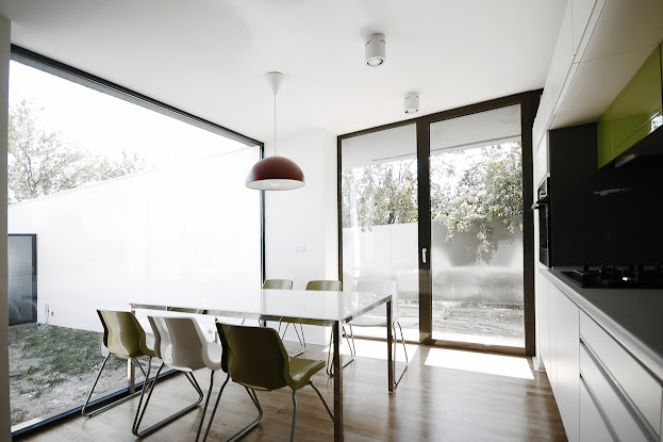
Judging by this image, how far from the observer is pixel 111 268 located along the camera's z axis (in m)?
3.26

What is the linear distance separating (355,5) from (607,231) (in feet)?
7.88

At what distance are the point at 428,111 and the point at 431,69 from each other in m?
1.13

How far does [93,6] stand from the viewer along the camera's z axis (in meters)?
2.24

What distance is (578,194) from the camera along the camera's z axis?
8.68 ft

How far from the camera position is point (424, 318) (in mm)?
4349

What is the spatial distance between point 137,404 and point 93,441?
22.1 inches

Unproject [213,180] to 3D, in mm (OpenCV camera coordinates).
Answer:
(-1569, -539, 4601)

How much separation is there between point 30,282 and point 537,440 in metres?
3.73

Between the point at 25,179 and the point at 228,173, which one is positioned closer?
the point at 25,179

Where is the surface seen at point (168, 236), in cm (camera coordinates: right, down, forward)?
(-181, 18, 385)

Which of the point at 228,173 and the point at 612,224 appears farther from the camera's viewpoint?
the point at 228,173

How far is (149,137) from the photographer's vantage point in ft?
12.2

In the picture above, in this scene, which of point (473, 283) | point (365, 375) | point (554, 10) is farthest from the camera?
point (473, 283)

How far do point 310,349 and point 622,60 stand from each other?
13.1 ft

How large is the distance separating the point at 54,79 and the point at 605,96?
4.15m

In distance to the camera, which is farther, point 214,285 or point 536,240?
point 214,285

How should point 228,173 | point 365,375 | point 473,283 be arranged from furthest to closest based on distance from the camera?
point 228,173, point 473,283, point 365,375

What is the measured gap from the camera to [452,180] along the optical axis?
14.0 feet

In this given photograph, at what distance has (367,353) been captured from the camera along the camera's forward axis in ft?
13.7

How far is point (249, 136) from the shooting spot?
5.07 metres

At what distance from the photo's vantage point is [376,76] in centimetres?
331

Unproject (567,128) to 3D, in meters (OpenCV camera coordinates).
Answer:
(1.86, -0.73, 2.70)
